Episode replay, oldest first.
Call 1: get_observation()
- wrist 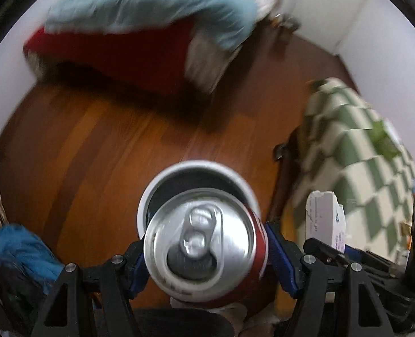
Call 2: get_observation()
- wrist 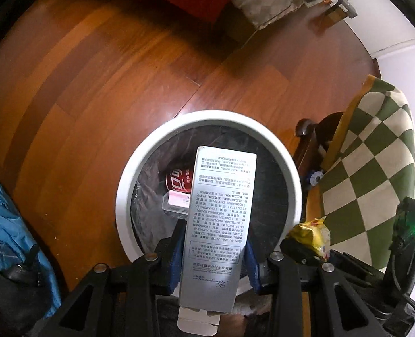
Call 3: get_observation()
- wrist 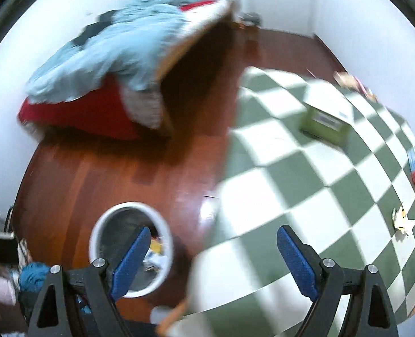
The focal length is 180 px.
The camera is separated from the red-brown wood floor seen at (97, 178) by 82 cm.
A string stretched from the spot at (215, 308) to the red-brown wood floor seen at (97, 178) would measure 91 cm.
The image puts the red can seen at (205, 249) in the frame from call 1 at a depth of 8 cm.
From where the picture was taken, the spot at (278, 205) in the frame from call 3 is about 21 cm away.
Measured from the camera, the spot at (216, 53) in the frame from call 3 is 131 cm away.
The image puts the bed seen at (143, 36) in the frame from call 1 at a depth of 47 cm.
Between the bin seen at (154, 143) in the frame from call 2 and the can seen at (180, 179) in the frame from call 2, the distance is 21 cm.
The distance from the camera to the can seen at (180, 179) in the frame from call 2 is 38 cm.
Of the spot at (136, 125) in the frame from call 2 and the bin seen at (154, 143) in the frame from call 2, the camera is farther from the spot at (136, 125) in the frame from call 2.
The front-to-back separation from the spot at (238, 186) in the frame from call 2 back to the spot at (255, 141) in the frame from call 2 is 14 cm.
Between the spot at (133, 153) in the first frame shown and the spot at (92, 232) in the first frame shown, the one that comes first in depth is the spot at (92, 232) in the first frame shown.
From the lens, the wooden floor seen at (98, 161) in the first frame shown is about 64 cm away.
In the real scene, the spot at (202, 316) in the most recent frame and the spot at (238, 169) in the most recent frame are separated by 21 cm, point to point.
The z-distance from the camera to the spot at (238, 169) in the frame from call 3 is 25 cm.
